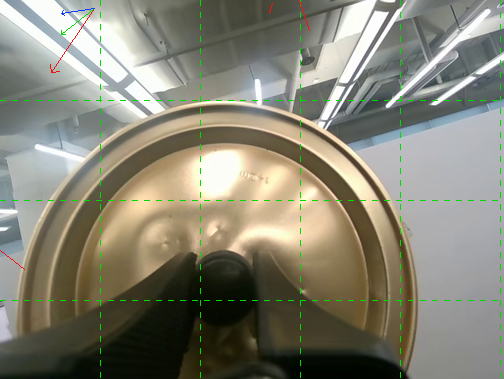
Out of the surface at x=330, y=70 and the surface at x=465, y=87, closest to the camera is the surface at x=330, y=70.
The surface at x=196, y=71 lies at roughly 8.3 feet from the camera.
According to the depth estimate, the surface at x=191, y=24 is 6.4 feet from the camera.
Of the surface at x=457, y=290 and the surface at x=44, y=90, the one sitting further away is the surface at x=44, y=90.
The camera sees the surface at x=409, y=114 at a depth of 17.5 feet.
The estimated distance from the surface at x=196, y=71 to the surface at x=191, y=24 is 2.0 feet.
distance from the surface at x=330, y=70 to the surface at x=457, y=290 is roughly 14.0 feet
